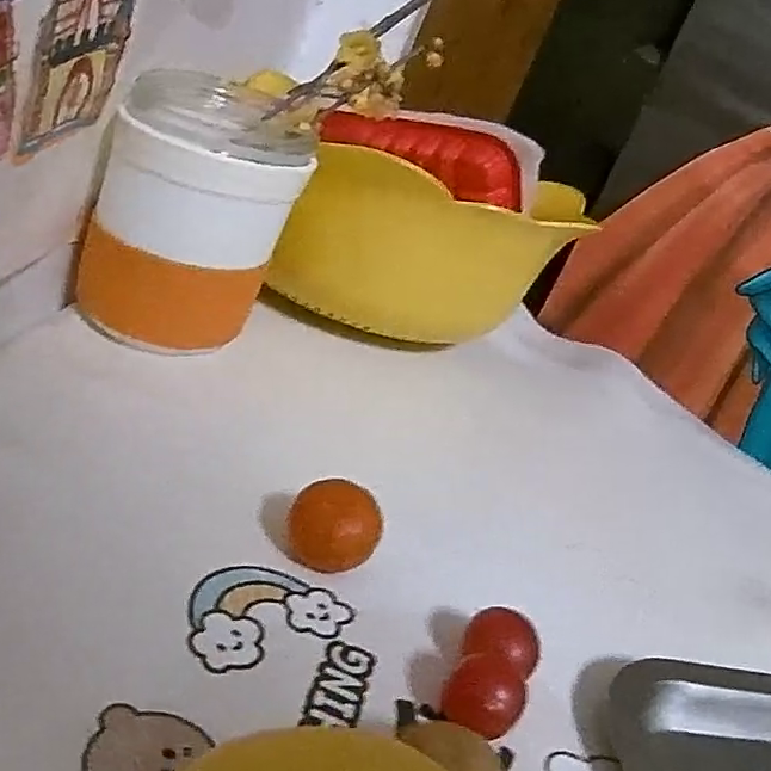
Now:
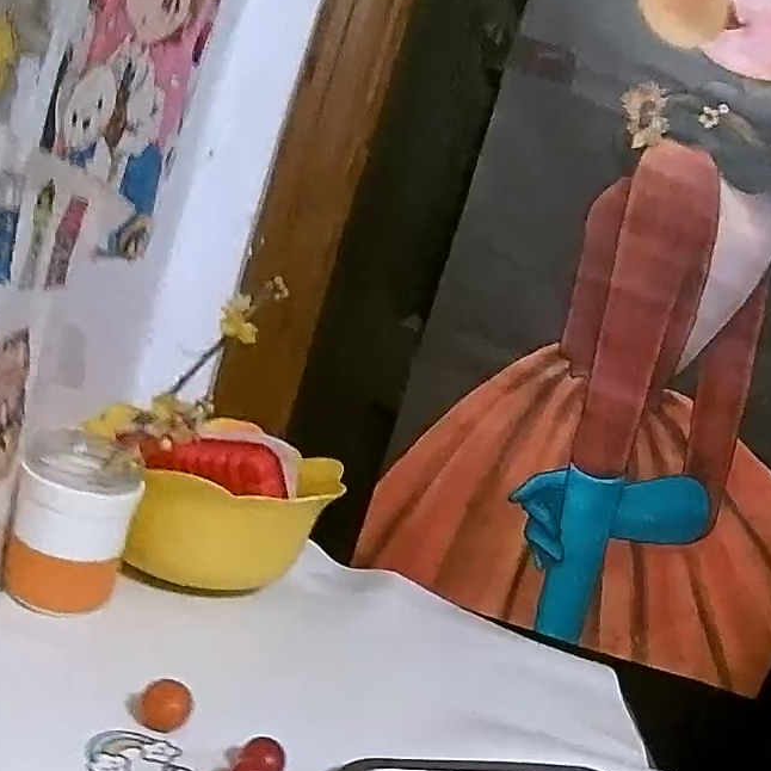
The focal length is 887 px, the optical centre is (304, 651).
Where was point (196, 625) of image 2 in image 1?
[366, 391]
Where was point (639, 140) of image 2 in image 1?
out of view
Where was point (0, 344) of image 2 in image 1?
out of view
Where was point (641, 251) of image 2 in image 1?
out of view
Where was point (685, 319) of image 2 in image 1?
out of view
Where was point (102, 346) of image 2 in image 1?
out of view
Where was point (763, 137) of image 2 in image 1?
out of view
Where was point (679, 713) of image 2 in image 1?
out of view
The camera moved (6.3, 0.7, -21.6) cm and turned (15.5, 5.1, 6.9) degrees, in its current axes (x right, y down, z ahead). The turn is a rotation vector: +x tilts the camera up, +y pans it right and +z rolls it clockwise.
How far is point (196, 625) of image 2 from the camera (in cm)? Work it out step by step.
Match in image 1: (366, 391)
Lens distortion: too large to triangulate
Depth ~ 62.8 cm
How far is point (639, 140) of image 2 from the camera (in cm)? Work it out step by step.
Match in image 1: out of view, so can't triangulate
Depth ~ 84.7 cm
